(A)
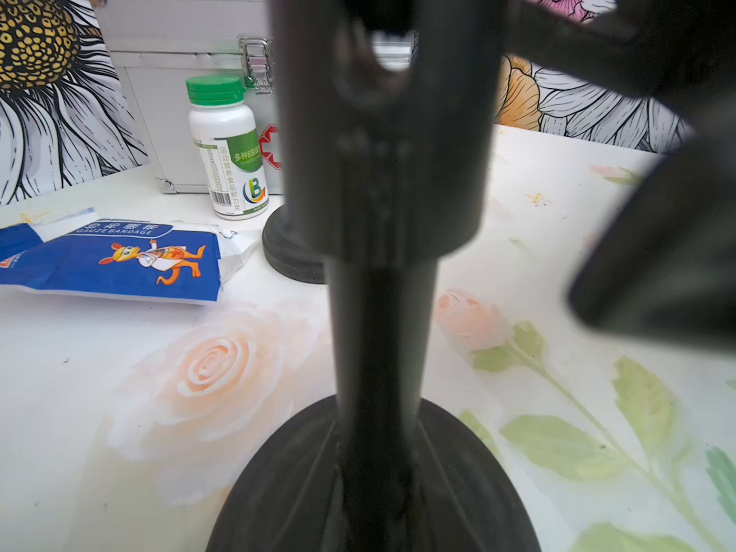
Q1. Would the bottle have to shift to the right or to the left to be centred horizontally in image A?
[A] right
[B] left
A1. [A] right

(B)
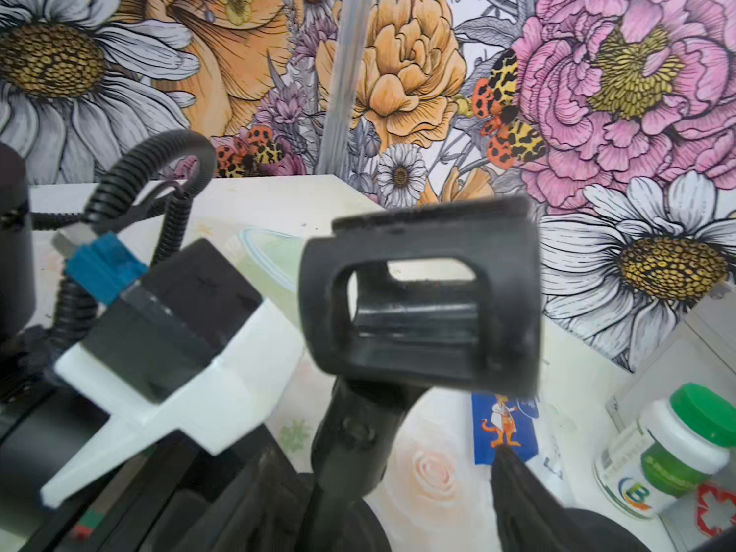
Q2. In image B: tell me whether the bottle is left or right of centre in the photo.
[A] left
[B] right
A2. [B] right

